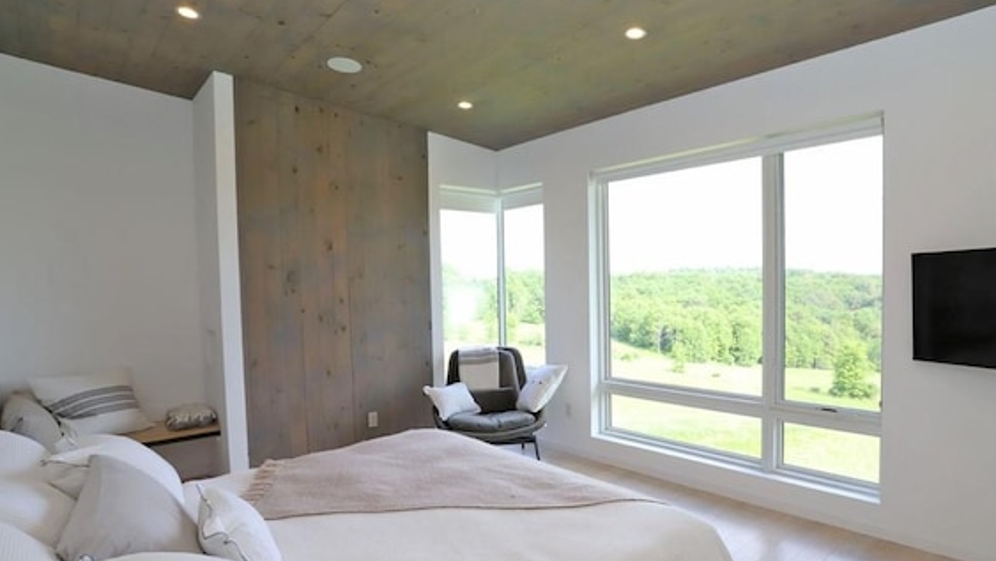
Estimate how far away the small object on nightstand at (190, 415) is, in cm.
355.9
